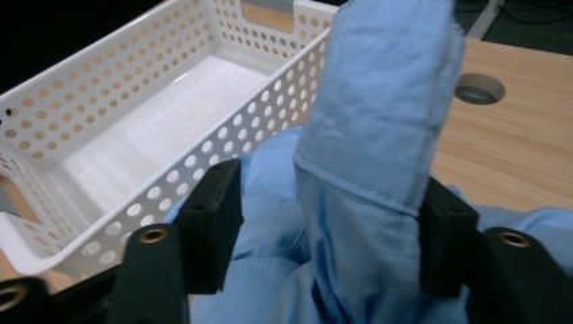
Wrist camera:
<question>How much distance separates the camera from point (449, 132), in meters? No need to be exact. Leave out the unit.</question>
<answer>0.26</answer>
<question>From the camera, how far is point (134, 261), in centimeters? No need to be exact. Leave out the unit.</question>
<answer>6</answer>
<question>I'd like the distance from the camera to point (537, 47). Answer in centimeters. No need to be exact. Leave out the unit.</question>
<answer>125</answer>
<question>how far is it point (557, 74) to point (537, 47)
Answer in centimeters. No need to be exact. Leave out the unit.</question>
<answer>132</answer>
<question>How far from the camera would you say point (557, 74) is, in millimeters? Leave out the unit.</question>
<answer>287</answer>
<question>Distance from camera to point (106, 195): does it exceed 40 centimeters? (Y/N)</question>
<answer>N.</answer>
